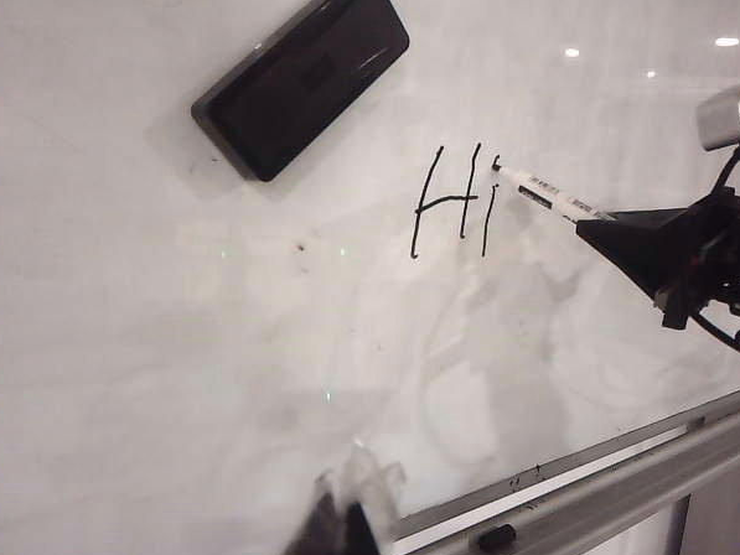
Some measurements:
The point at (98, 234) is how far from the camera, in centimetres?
28.6 centimeters
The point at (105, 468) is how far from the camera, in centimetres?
31.5 centimeters
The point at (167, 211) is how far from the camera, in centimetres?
30.1 centimeters
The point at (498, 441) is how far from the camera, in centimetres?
50.6 centimeters
